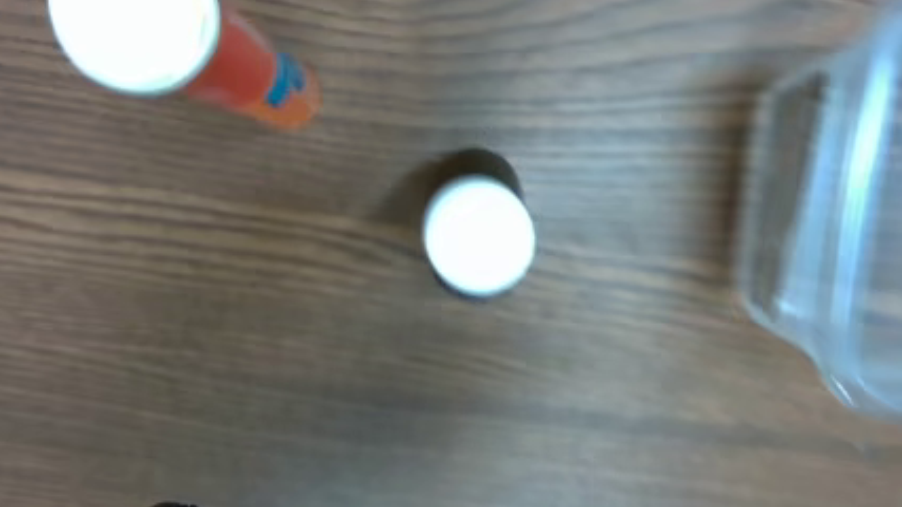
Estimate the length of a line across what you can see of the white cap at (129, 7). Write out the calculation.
True size ~ 3.3 cm
Endpoints: (49, 7), (218, 7)
Apparent size = 218 - 49 = 169 px
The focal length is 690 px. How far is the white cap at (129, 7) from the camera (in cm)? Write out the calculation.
Distance = focal length * true size / apparent size = 690 * 3.3 / 169 = 13.5 cm
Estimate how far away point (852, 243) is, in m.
0.210
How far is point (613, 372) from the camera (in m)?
0.309
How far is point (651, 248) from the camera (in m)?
0.302
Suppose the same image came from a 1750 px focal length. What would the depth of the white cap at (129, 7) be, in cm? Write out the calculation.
Distance = focal length * true size / apparent size = 1750 * 3.3 / 169 = 34.2 cm
